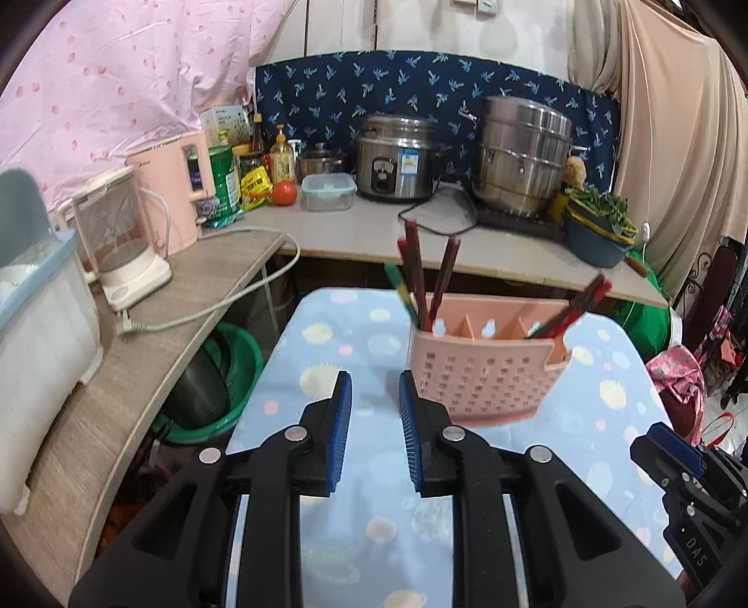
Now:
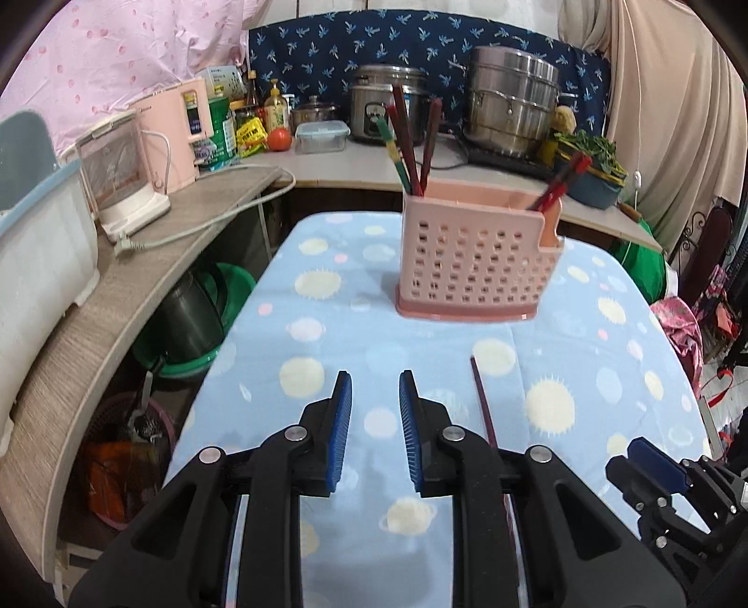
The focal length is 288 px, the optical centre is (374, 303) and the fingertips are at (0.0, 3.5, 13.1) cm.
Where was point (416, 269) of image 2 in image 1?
[421, 388]
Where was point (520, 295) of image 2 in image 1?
[522, 402]
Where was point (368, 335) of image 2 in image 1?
[371, 442]
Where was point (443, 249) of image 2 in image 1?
[449, 374]
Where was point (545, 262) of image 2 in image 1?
[550, 375]
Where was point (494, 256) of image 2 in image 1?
[500, 378]
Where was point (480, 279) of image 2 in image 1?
[484, 395]
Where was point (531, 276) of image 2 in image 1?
[535, 387]
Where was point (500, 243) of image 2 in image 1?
[507, 368]
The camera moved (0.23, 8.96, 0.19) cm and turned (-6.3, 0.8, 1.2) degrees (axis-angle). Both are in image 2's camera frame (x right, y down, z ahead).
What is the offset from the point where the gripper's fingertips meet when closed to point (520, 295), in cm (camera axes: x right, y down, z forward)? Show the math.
Match in image 1: (522, 402)
Lens distortion: too large to triangulate
Depth ~ 30.7 cm
Right of the camera ~ 17.0 cm
Down from the camera ~ -0.9 cm
Offset = (right, down, depth) - fingertips = (17.0, -0.9, 30.7) - (0.0, 3.5, 13.1) = (17.0, -4.4, 17.6) cm
Would the fingertips close on that exact spot? no
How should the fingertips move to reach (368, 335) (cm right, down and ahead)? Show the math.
Match in image 1: (371, 442)
Lens distortion: too large to triangulate
Depth ~ 31.3 cm
Right of the camera = (x - centre x) * depth / focal length = (368 - 374) * 31.3 / 288 = -0.7 cm
Down from the camera = (y - centre y) * depth / focal length = (335 - 303) * 31.3 / 288 = 3.5 cm
Offset = (right, down, depth) - fingertips = (-0.7, 3.5, 31.3) - (0.0, 3.5, 13.1) = (-0.7, 0.0, 18.2) cm
Would the fingertips close on that exact spot? no
